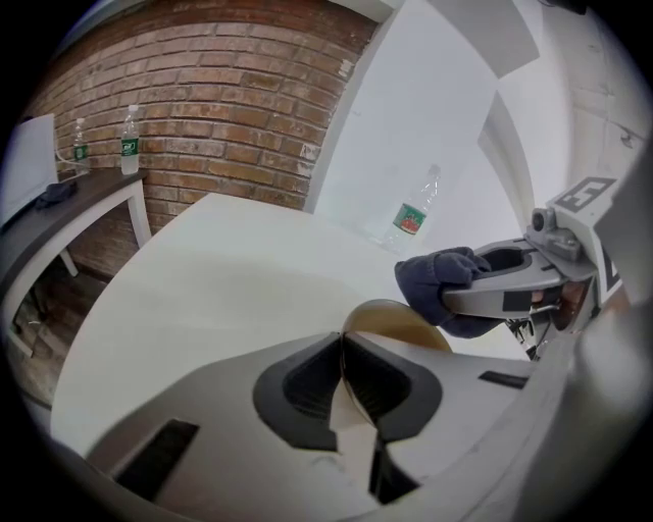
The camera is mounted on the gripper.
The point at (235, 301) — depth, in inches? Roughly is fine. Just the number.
5
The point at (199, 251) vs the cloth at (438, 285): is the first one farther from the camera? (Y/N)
Y
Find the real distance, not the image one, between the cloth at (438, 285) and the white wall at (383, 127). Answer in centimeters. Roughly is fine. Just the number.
35
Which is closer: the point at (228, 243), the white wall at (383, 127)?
point at (228, 243)
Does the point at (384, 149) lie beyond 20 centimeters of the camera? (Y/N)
Y
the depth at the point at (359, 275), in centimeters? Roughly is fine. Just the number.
24
